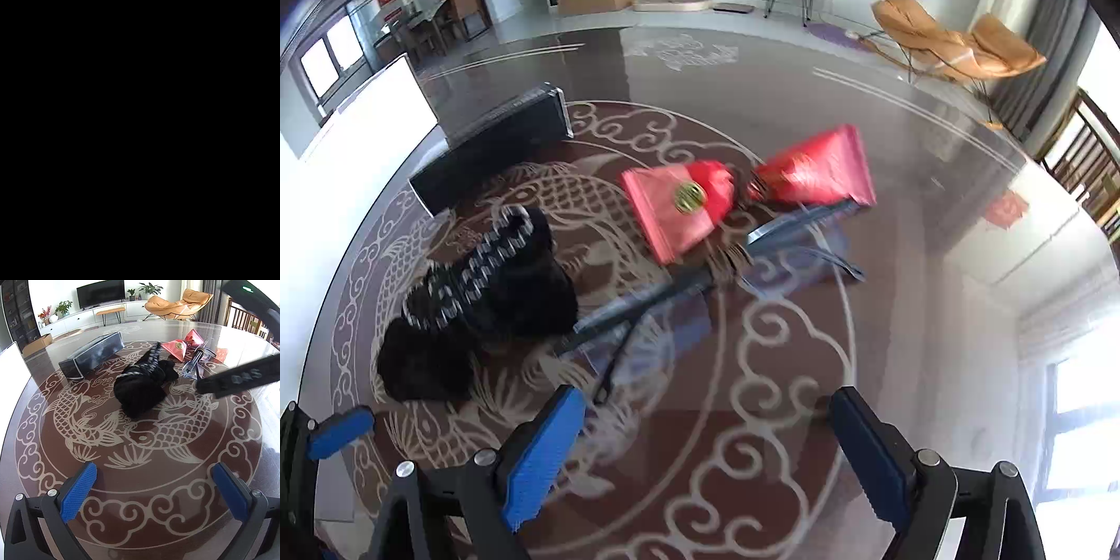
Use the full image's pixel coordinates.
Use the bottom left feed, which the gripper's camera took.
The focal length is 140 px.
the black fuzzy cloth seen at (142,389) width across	5.2 centimetres.
